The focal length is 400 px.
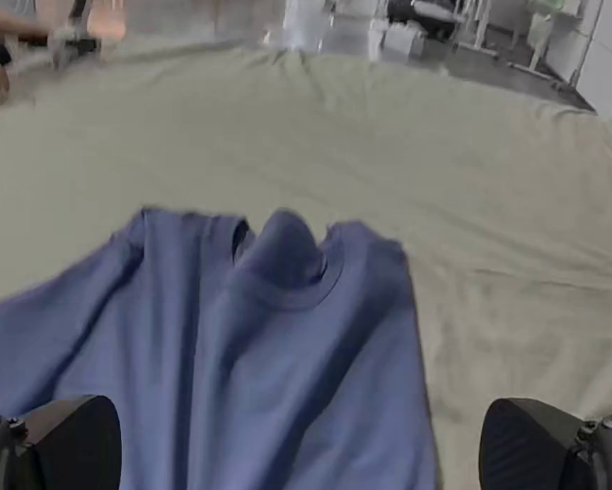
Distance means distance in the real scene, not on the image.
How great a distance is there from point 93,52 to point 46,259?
703 mm

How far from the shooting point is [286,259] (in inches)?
13.19

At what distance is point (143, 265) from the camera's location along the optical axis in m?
0.338

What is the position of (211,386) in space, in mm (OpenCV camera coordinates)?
(-65, 98, 263)

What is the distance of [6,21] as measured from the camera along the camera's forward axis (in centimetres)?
74.8

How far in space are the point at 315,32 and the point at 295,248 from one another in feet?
10.992

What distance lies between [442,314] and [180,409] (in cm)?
24.0

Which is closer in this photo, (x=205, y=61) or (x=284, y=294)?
(x=284, y=294)

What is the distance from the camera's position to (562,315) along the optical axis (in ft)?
1.210

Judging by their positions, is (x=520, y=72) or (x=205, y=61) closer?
(x=205, y=61)

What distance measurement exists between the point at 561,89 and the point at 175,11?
3.804m

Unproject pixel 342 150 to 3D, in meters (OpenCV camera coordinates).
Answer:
(0.052, -0.134, 0.560)

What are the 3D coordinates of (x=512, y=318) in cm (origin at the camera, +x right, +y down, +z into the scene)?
(20.1, 7.5, 35.9)

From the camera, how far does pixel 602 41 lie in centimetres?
251.9

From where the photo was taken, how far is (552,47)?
11.448 feet

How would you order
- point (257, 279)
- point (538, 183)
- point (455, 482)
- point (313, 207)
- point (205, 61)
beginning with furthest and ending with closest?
1. point (205, 61)
2. point (538, 183)
3. point (313, 207)
4. point (257, 279)
5. point (455, 482)

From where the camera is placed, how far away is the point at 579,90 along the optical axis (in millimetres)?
2928

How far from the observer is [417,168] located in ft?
1.806

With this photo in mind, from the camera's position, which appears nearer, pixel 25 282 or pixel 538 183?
pixel 25 282

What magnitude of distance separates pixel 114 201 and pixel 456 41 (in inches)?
161.26

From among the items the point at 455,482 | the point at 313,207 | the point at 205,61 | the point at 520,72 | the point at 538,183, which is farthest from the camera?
the point at 520,72

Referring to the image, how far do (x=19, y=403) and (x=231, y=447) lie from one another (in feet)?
0.519

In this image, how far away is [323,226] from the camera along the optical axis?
42.7 cm
